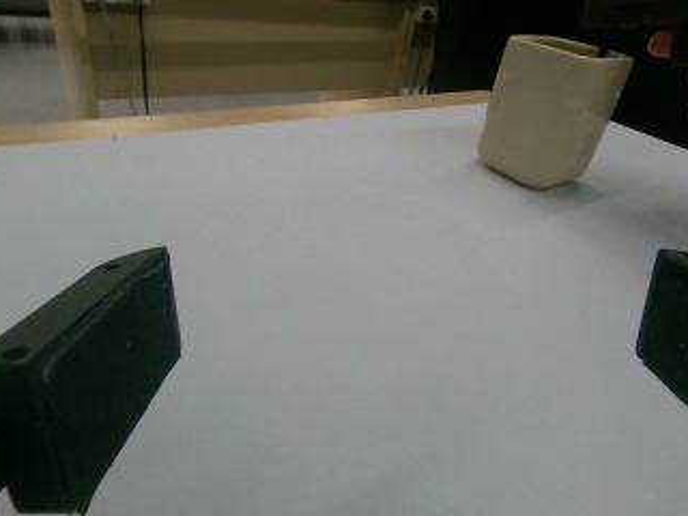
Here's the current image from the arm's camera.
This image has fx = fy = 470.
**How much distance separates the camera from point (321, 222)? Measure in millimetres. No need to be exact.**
303mm

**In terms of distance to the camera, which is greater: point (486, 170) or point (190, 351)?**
point (486, 170)

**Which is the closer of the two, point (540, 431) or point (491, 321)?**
point (540, 431)

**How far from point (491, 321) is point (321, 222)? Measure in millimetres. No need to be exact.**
123mm

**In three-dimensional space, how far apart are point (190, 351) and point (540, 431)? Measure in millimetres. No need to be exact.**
150mm

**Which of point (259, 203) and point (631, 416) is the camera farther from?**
point (259, 203)

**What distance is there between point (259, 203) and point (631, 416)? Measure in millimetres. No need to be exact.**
240mm

